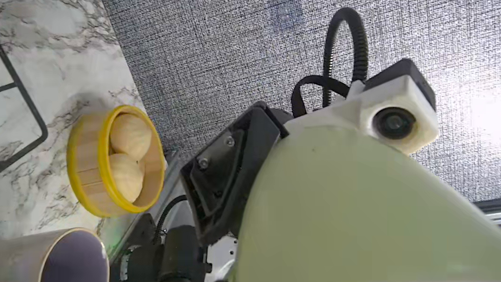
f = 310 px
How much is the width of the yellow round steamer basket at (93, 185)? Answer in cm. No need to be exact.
16 cm
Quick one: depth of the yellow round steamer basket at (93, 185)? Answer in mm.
436 mm
